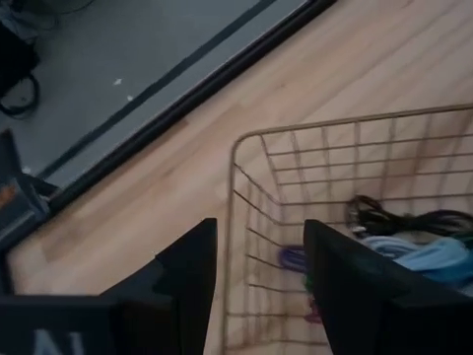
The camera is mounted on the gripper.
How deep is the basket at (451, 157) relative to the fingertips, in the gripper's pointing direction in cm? 24.9
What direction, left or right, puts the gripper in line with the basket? right
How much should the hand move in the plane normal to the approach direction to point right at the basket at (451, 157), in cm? right by 23.3, down by 4.1
